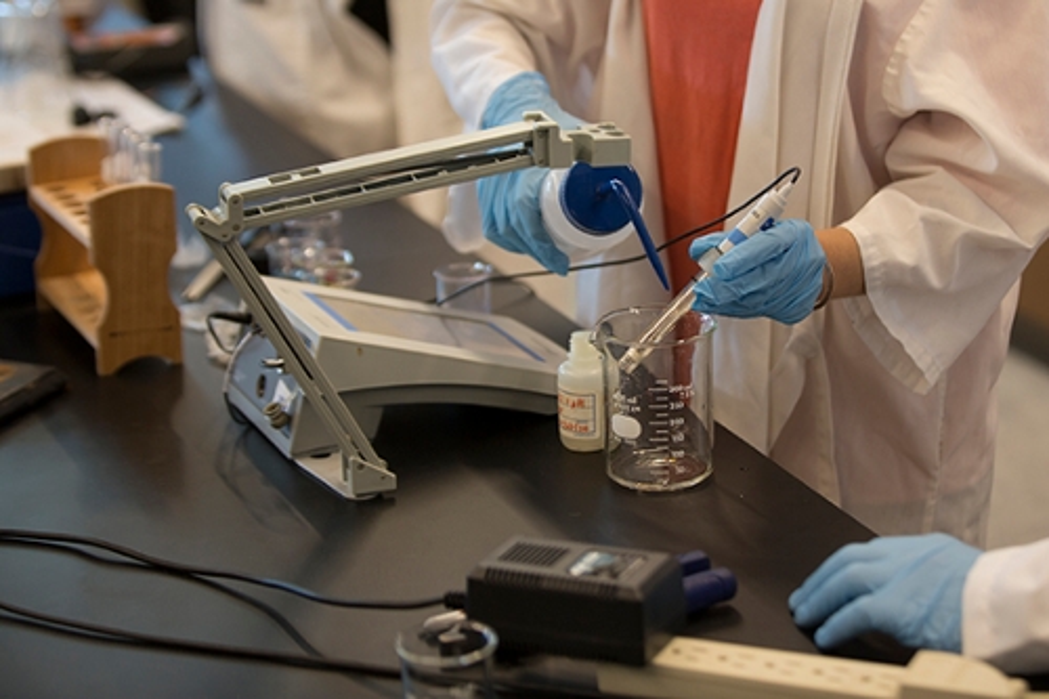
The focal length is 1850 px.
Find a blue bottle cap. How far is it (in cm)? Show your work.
Location: (607, 204)
Edges: (569, 168), (668, 280)
Size in pixels = √((668 - 569)² + (280 - 168)²) = 149 px
Real size ≈ 10.5 cm
Depth = focal length × real size / size in pixels = 1850 × 10.5 / 149 = 130.4 cm
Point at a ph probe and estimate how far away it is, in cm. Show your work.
Location: (705, 269)
Edges: (622, 370), (791, 179)
Size in pixels = √((791 - 622)² + (370 - 179)²) = 255 px
Real size ≈ 17.3 cm
Depth = focal length × real size / size in pixels = 1850 × 17.3 / 255 = 125.5 cm
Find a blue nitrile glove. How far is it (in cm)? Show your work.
Location: (521, 185)
Edges: (519, 74), (521, 250)
Size in pixels = √((521 - 519)² + (250 - 74)²) = 176 px
Real size ≈ 13.5 cm
Depth = focal length × real size / size in pixels = 1850 × 13.5 / 176 = 141.9 cm
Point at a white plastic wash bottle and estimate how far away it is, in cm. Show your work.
Location: (582, 395)
Edges: (582, 330), (582, 450)
Size in pixels = 450 - 330 = 120 px
Real size ≈ 8.2 cm
Depth = focal length × real size / size in pixels = 1850 × 8.2 / 120 = 126.4 cm
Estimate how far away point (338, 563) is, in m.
1.178
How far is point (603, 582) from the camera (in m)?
1.020
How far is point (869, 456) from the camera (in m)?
1.490
